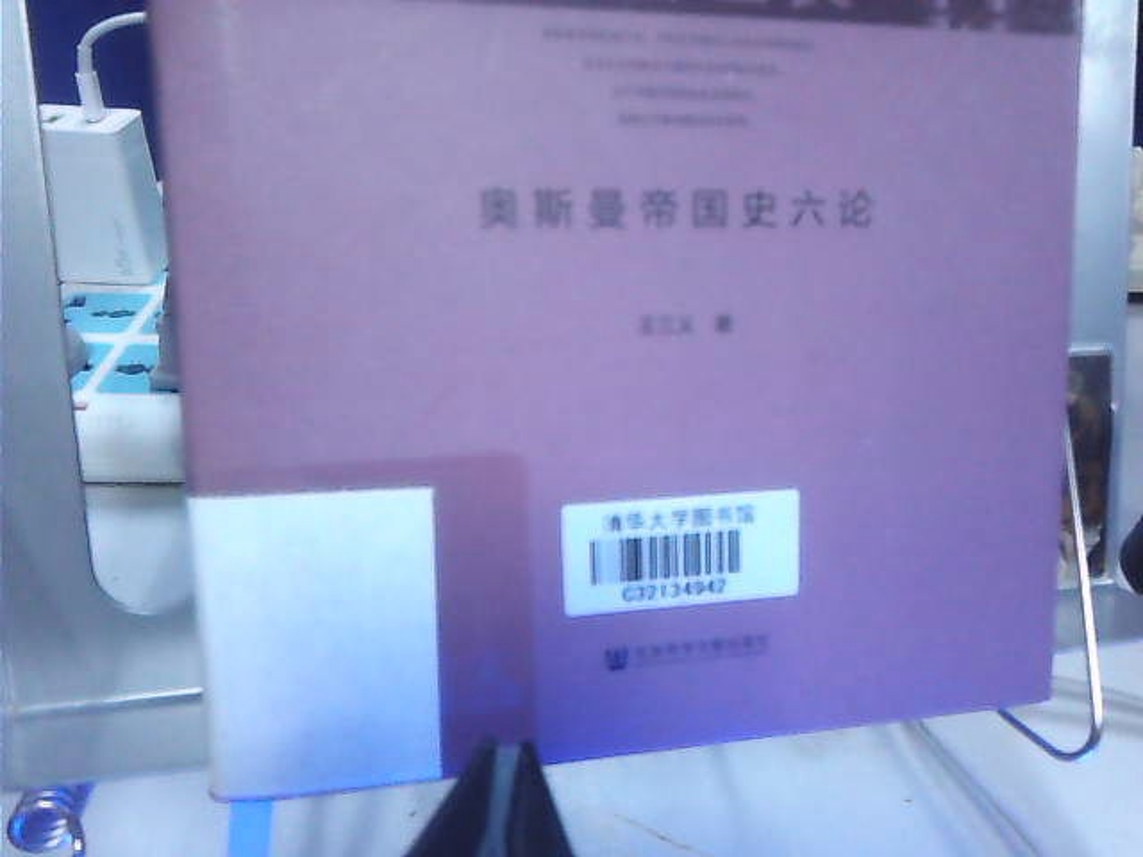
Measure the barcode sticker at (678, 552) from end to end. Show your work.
Actual size ≈ 4.1 cm
Edges: (565, 561), (796, 544)
Size in the image = √((796 - 565)² + (561 - 544)²) = 232 px
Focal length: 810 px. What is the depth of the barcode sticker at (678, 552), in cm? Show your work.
Distance = focal length · actual size / size in the image = 810 · 4.1 / 232 = 14.3 cm
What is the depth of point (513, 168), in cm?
12.0
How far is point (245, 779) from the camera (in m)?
0.127
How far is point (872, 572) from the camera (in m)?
0.144
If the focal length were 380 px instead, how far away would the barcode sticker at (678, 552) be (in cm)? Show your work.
Distance = focal length · actual size / size in the image = 380 · 4.1 / 232 = 6.7 cm
